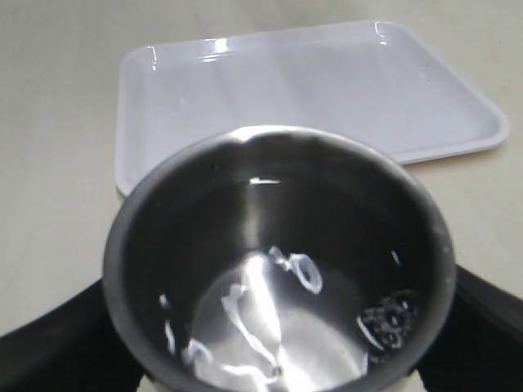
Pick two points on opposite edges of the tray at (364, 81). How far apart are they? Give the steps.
True span ≈ 26.5 cm
Edges: (118, 122), (467, 82)
Span in the image = sqrt((467 - 118)^2 + (122 - 82)^2) = 351 px
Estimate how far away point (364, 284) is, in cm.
11.4
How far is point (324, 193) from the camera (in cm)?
11.5
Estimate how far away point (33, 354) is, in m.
0.066
